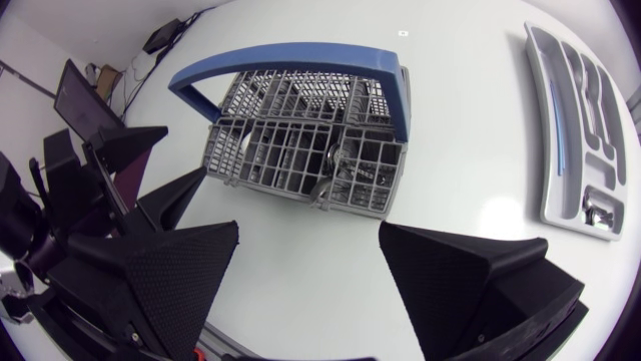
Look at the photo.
<question>Which one's further back, the spot at 444,259 or the spot at 459,35?
(1) the spot at 444,259
(2) the spot at 459,35</question>
<answer>2</answer>
<question>Which one's further back, the spot at 122,188 or the spot at 347,243?
(1) the spot at 122,188
(2) the spot at 347,243</question>
<answer>1</answer>
<question>Which one's further back, the spot at 317,337 or the spot at 242,41?
(1) the spot at 242,41
(2) the spot at 317,337</question>
<answer>1</answer>
<question>Please report the distance between the lens and the spot at 417,311.
(1) 26.2 cm
(2) 13.7 cm
(3) 7.2 cm
(4) 49.9 cm</question>
<answer>3</answer>
<question>For the log: distance between the spot at 347,243 and the spot at 242,41?
(1) 52.5 cm
(2) 30.2 cm</question>
<answer>1</answer>
